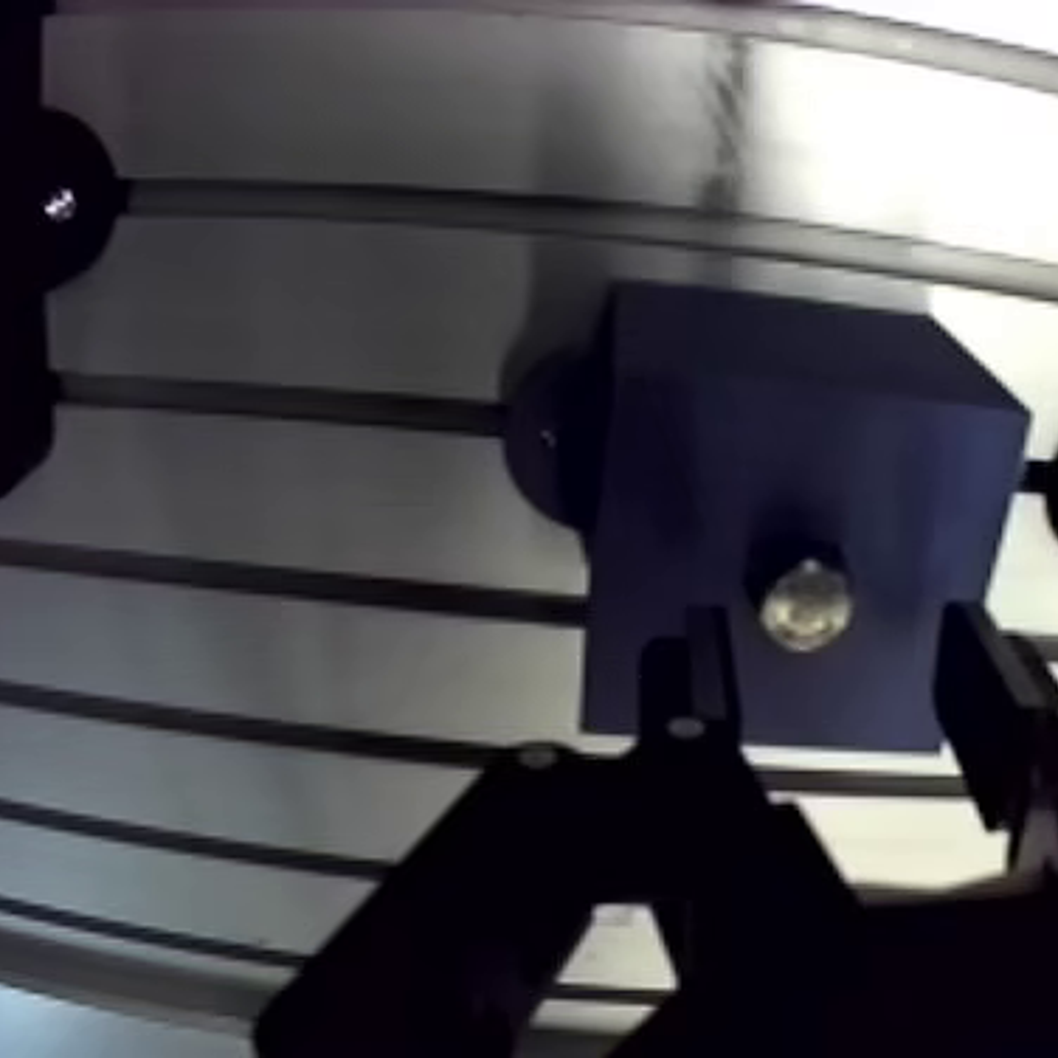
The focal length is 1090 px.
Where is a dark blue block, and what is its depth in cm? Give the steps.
Location: (814, 429)
Opposite edges: (598, 507), (1000, 533)
Span in pixels = √((1000 − 598)² + (533 − 507)²) = 403 px
True span ≈ 7.3 cm
Depth = focal length × true span / span in pixels = 1090 × 7.3 / 403 = 19.7 cm
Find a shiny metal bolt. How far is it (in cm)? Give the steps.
Location: (808, 600)
Opposite edges: (775, 640), (841, 575)
Span in pixels = √((841 − 775)² + (640 − 575)²) = 93 px
True span ≈ 1.6 cm
Depth = focal length × true span / span in pixels = 1090 × 1.6 / 93 = 18.8 cm
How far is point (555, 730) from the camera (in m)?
0.294
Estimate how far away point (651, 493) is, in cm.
18.5
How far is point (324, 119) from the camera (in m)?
0.221
